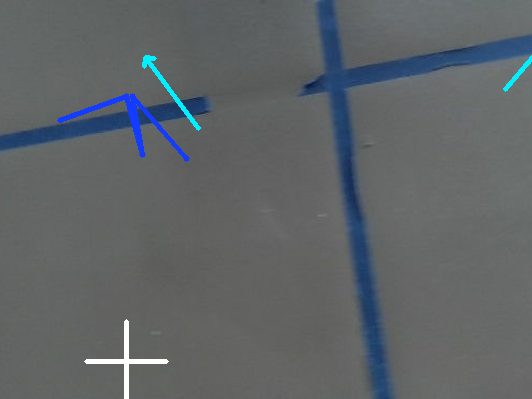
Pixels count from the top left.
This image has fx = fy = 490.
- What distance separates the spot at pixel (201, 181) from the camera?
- 27 cm
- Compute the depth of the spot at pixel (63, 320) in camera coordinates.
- 29 cm
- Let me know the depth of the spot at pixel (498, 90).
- 24 cm
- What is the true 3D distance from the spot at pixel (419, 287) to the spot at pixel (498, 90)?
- 11 cm
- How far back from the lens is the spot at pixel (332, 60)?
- 26 cm
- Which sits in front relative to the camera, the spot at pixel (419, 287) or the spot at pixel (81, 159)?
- The spot at pixel (419, 287)
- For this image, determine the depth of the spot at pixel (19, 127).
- 30 cm
